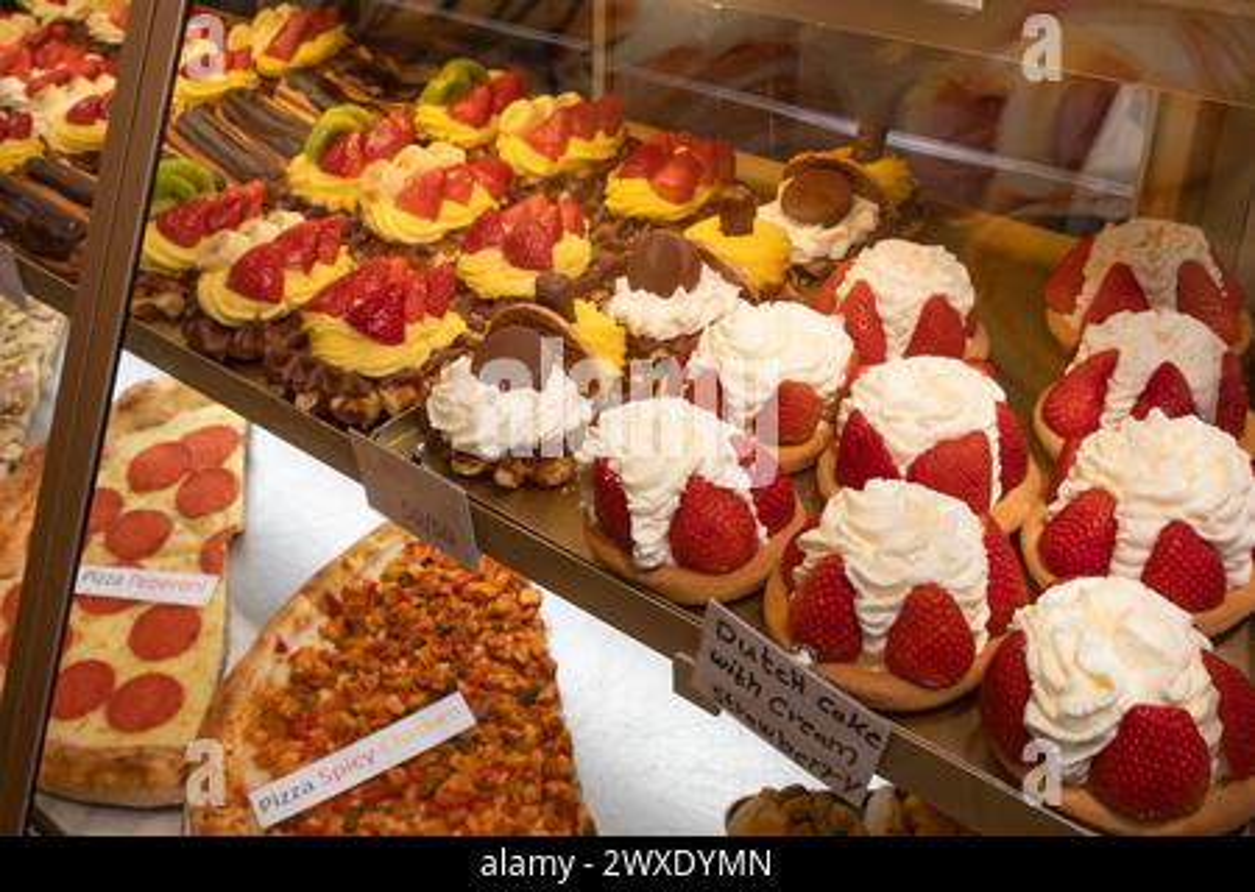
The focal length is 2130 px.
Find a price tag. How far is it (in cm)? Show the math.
Pixel: (361, 762)
Opposite edges: (255, 812), (469, 709)
Size in pixels = sqrt((469 - 255)**2 + (812 - 709)**2) = 237 px
Physical size ~ 10.9 cm
Distance = focal length * physical size / size in pixels = 2130 * 10.9 / 237 = 98.0 cm
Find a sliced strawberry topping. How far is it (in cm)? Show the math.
Pixel: (1153, 765)
Opposite edges: (1108, 806), (1195, 726)
Size in pixels = sqrt((1195 - 1108)**2 + (806 - 726)**2) = 118 px
Physical size ~ 3.7 cm
Distance = focal length * physical size / size in pixels = 2130 * 3.7 / 118 = 66.8 cm
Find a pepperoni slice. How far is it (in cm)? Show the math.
Pixel: (146, 701)
Opposite edges: (110, 717), (182, 687)
Size in pixels = sqrt((182 - 110)**2 + (717 - 687)**2) = 78 px
Physical size ~ 3.8 cm
Distance = focal length * physical size / size in pixels = 2130 * 3.8 / 78 = 103.8 cm
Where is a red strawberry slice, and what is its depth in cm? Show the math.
Pixel: (1008, 698)
Opposite edges: (1005, 756), (1010, 634)
Size in pixels = sqrt((1010 - 1005)**2 + (756 - 634)**2) = 122 px
Physical size ~ 4.0 cm
Distance = focal length * physical size / size in pixels = 2130 * 4.0 / 122 = 69.8 cm
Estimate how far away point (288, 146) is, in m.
1.098
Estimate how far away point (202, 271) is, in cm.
98.1
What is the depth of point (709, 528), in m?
0.763
